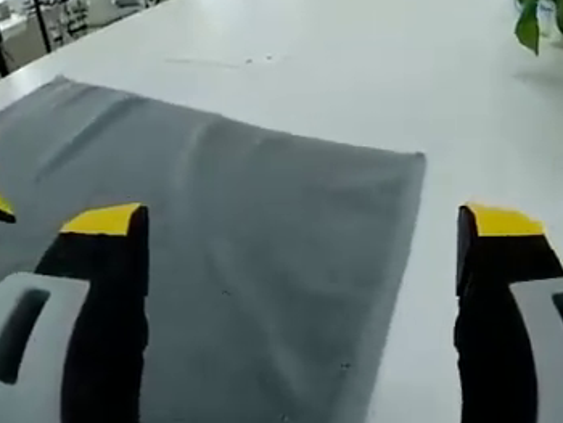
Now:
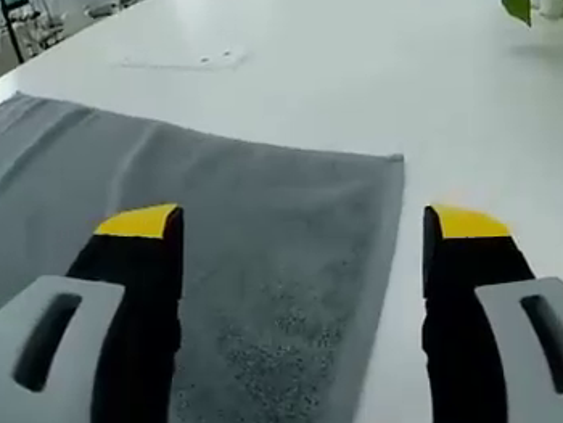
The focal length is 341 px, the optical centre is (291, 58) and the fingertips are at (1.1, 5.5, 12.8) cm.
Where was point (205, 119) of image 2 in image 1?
[252, 113]
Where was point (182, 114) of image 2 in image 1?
[225, 106]
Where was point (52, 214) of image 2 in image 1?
[112, 193]
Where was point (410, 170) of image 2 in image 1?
[430, 167]
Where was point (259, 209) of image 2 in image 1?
[301, 192]
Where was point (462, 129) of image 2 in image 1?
[471, 137]
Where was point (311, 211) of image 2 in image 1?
[345, 197]
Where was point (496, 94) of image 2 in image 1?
[501, 110]
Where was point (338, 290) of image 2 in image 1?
[362, 277]
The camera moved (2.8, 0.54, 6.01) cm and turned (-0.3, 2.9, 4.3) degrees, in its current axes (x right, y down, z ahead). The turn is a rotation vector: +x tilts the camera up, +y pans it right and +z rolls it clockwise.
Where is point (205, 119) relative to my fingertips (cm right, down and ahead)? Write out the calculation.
Same point in image 1: (252, 113)
Lens distortion: too large to triangulate
Depth by eye ~ 34.0 cm
Right of the camera ~ -8.9 cm
Down from the camera ~ 6.3 cm
Offset = (right, down, depth) - fingertips = (-8.9, 6.3, 34.0) - (1.1, 5.5, 12.8) = (-10.0, 0.8, 21.2) cm
Between the fingers? no
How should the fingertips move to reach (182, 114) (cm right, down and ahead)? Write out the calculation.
Same point in image 1: (225, 106)
Lens distortion: too large to triangulate
Depth by eye ~ 35.7 cm
Right of the camera ~ -11.9 cm
Down from the camera ~ 6.2 cm
Offset = (right, down, depth) - fingertips = (-11.9, 6.2, 35.7) - (1.1, 5.5, 12.8) = (-13.0, 0.7, 22.9) cm
Between the fingers? no
